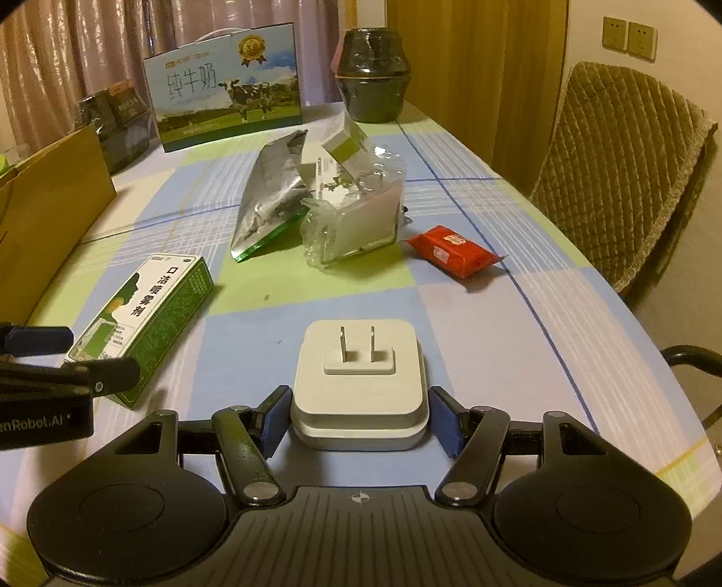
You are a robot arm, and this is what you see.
camera-to-spot at (528,315) distance: 20.9 cm
the spot at (288,353) observed depth: 19.5 cm
the spot at (361,408) depth (from camera): 12.0 cm
the spot at (312,207) depth (from camera): 24.5 cm
